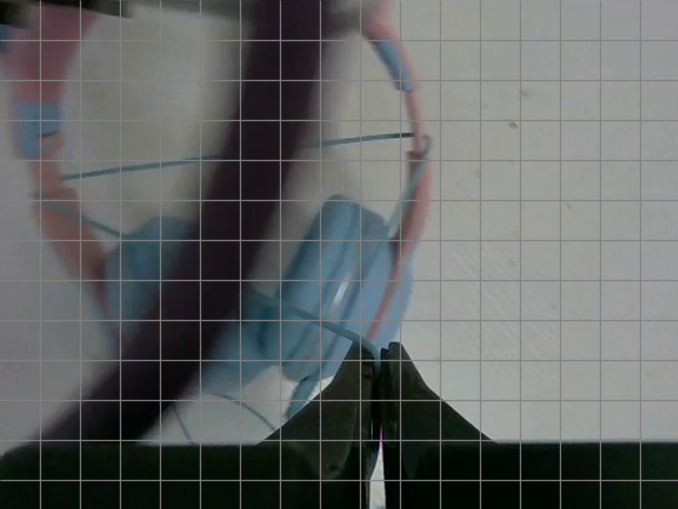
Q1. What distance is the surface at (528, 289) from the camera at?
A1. 0.362 meters

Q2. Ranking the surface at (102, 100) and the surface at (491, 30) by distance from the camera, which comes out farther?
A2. the surface at (491, 30)

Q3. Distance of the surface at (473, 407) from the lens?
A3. 0.344 meters

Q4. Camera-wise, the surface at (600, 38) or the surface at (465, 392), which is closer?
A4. the surface at (465, 392)

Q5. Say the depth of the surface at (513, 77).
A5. 0.380 meters

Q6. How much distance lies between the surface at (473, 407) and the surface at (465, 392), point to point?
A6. 0.011 meters

